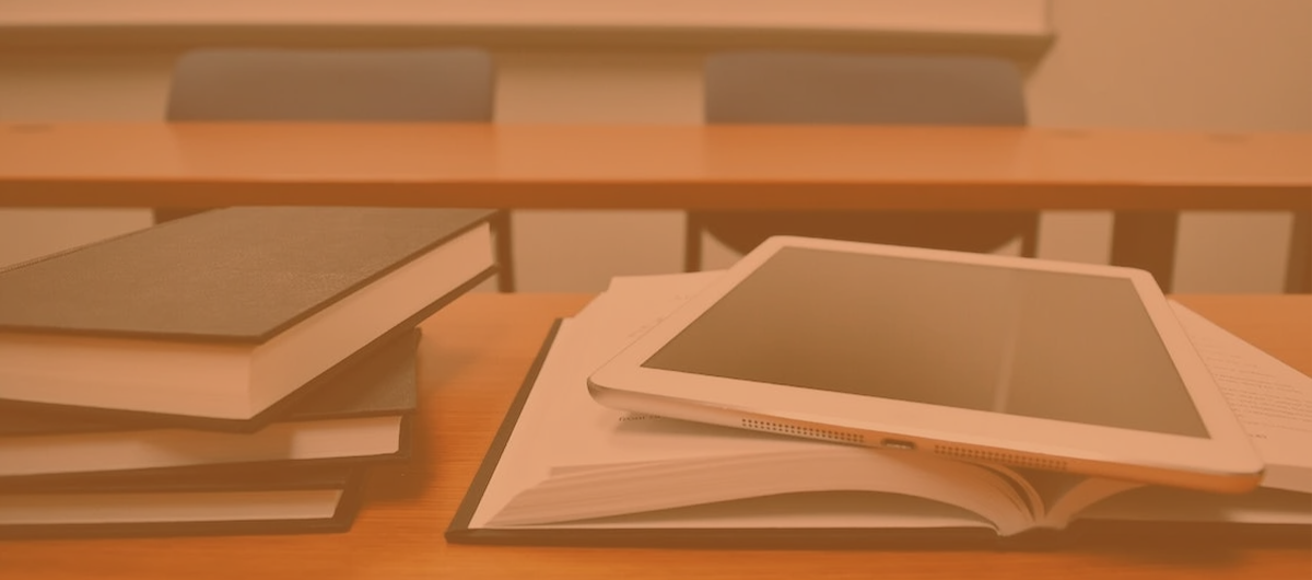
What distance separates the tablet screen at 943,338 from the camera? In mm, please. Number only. 358
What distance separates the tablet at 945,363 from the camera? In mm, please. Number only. 339
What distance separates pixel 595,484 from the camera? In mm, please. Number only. 320
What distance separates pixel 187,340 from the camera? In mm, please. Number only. 299
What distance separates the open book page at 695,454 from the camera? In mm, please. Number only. 313
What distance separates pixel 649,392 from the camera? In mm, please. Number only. 321
